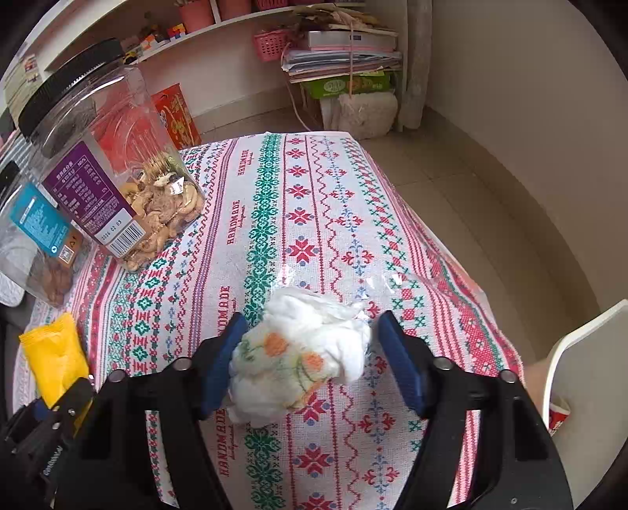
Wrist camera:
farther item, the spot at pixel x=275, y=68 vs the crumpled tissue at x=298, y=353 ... the spot at pixel x=275, y=68
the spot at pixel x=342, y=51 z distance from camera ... 448 mm
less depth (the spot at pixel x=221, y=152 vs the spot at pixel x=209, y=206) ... the spot at pixel x=209, y=206
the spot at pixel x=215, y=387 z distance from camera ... 70 mm
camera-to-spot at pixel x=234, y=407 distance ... 80 mm
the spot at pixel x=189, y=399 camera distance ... 58 mm
